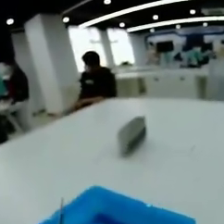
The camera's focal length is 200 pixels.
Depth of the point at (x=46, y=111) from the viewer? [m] 4.366 meters
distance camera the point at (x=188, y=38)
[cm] 491.5 centimeters
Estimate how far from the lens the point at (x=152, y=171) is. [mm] 407 millimeters
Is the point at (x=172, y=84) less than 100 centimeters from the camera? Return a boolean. false
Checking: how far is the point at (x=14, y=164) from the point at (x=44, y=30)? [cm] 366.3 centimeters
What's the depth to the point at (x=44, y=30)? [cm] 353.7 centimeters
